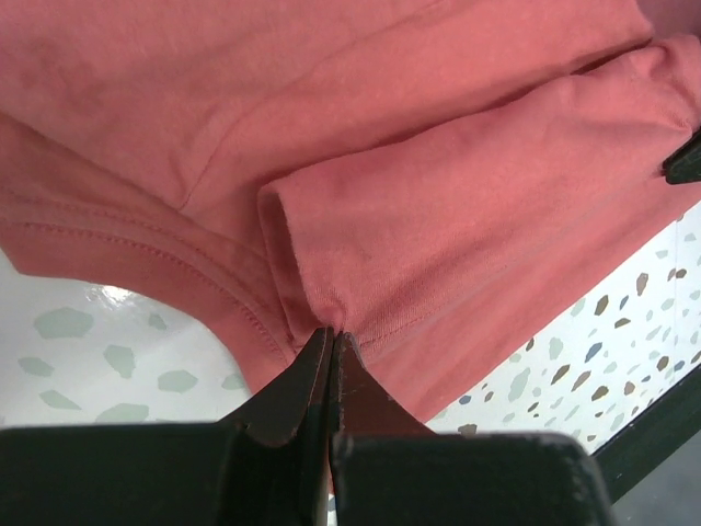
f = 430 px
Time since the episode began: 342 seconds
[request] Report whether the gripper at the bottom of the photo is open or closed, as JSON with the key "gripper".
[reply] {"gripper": "closed"}
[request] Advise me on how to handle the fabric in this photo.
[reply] Pinch it gently by an edge and lift it slowly so that it doesn't slip or bunch up.
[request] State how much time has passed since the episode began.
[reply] 342 seconds have passed since the episode began.
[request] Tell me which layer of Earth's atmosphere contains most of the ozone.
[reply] Most of the ozone is in the stratosphere.
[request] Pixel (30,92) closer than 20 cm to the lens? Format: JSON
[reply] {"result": true}
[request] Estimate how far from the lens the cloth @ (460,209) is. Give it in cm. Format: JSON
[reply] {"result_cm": 17.0}
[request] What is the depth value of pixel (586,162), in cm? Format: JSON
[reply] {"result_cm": 18.3}
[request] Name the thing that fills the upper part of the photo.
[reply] A reddish-pink piece of fabric
